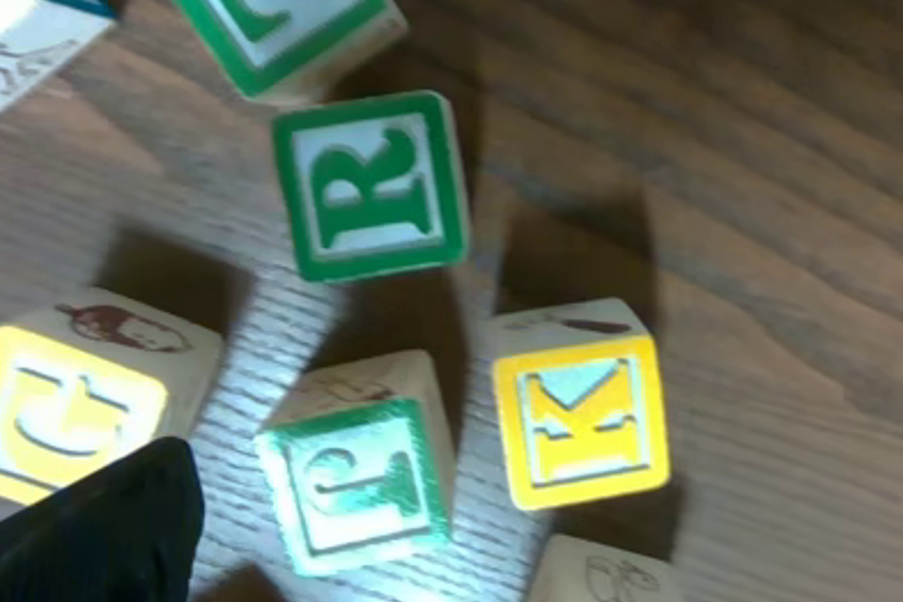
What's the spatial distance between the green block seen at (368, 155) and the small cube seen at (577, 377)? No need to be exact.
~0.05 meters
Quick one: is the green block seen at (368, 155) under 0.043 meters wide? Reply YES or NO.
YES
In this picture, how far from the camera is the small cube seen at (577, 377)? No need to be exact.
~0.14 meters
